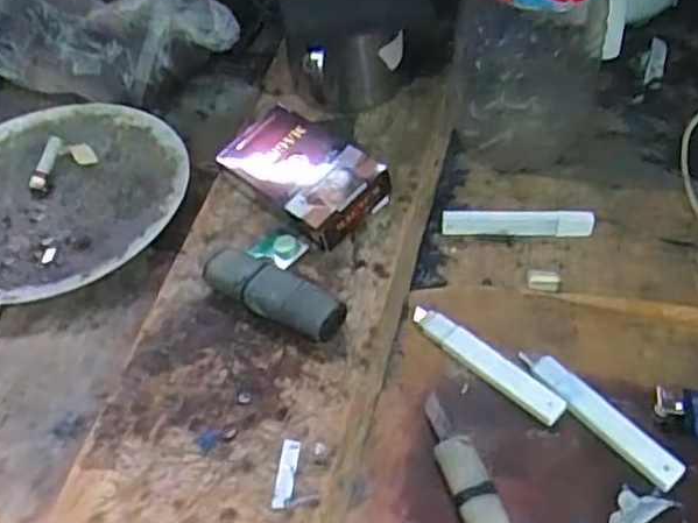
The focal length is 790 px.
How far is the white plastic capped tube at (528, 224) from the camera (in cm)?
48.6
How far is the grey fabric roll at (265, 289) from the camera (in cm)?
42.7
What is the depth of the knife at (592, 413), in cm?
39.0
